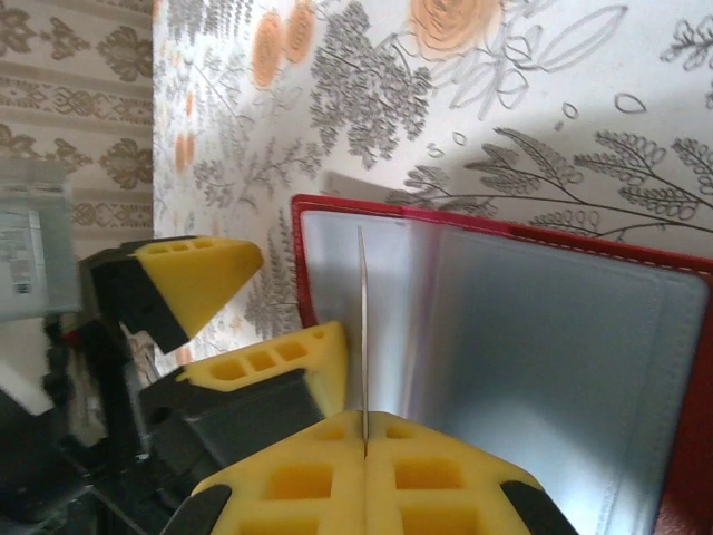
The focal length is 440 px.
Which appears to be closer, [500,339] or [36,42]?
[500,339]

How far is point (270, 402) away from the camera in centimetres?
12.8

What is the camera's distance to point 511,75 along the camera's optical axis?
0.11 metres

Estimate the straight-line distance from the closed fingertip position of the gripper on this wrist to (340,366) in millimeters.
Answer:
64

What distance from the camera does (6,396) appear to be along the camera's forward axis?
136 mm

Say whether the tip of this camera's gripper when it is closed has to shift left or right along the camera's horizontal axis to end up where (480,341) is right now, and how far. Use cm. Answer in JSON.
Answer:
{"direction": "right", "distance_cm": 3.2}

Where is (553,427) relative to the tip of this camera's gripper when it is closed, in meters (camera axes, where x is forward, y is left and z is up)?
(0.007, -0.044, -0.001)

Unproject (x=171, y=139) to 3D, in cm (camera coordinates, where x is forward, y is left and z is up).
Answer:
(45.6, 19.9, 13.4)

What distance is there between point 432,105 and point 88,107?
1.886 ft

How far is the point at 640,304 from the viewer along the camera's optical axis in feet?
0.28

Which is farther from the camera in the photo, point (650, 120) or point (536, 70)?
point (536, 70)

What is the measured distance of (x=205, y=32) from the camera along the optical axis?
1.113 ft

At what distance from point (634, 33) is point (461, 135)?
0.05 m

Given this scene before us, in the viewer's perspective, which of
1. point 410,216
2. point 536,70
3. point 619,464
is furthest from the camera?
point 410,216

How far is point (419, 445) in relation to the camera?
7.4 cm

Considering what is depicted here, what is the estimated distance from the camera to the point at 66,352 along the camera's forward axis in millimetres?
154

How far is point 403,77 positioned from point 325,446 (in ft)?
0.41

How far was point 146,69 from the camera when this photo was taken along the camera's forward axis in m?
0.58

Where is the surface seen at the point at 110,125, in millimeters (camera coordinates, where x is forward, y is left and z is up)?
(569, 329, 187)

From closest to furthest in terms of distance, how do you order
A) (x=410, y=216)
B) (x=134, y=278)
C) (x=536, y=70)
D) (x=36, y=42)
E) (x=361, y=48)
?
(x=536, y=70), (x=410, y=216), (x=361, y=48), (x=134, y=278), (x=36, y=42)

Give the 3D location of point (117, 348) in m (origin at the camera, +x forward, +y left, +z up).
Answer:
(0.167, 0.094, -0.031)

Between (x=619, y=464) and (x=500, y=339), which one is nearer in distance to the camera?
(x=619, y=464)

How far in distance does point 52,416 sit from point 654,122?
18.3 cm

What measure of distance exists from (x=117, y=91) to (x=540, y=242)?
2.059 feet

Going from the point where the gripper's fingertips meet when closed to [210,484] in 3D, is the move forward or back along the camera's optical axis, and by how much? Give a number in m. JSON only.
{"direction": "back", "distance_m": 0.029}

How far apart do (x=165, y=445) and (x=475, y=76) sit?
13.9 cm

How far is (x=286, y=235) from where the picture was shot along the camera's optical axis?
0.23 metres
